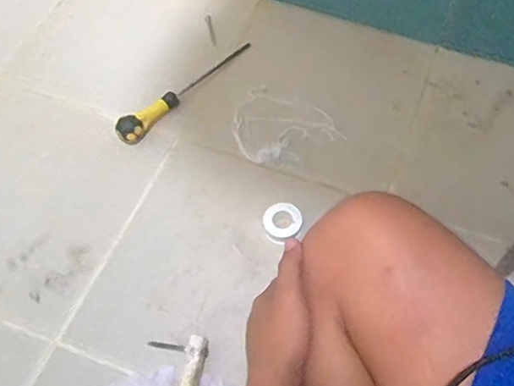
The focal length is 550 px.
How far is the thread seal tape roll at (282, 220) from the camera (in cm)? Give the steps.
Opposite edges: (261, 222), (303, 222)
Physical size ~ 5.2 cm
Apparent size = 303 - 261 = 42 px
Depth = focal length * physical size / apparent size = 550 * 5.2 / 42 = 68.1 cm
